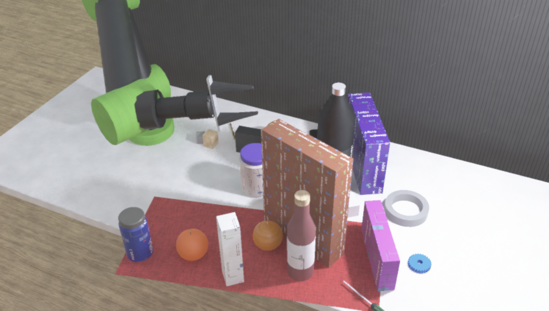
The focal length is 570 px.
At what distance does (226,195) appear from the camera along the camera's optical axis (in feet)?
4.832

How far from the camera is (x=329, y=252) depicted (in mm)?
1252

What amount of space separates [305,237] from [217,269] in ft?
0.790

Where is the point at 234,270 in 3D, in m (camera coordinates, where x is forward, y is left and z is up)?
(1.224, 0.085, -0.246)

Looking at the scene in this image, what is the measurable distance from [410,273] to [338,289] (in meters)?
0.167

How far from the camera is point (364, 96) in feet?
4.997

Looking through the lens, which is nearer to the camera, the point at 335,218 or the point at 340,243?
the point at 335,218

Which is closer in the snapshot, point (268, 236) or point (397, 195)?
point (268, 236)

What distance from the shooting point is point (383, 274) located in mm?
1199

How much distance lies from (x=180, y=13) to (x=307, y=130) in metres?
0.558

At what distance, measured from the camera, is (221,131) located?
1.685m

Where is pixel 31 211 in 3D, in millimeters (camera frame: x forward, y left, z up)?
(2550, 1083, -250)

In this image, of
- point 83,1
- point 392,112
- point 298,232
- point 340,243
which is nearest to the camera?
point 298,232

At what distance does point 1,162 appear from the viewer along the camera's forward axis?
1587 mm

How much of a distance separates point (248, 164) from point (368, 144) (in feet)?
0.970

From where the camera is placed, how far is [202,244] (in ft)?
4.186

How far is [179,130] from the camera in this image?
1693mm
